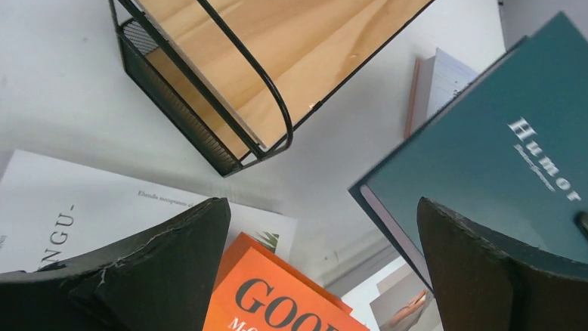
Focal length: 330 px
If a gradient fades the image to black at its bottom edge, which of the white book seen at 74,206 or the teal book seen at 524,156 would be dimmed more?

The white book.

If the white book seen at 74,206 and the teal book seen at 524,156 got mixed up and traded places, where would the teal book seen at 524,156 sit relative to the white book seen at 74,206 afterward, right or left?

Left.

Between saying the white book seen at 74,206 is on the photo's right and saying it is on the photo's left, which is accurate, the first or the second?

The second.

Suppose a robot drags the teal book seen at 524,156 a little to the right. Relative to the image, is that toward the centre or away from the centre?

Away from the centre.

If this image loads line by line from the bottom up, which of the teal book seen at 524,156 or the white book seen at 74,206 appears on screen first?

The white book.

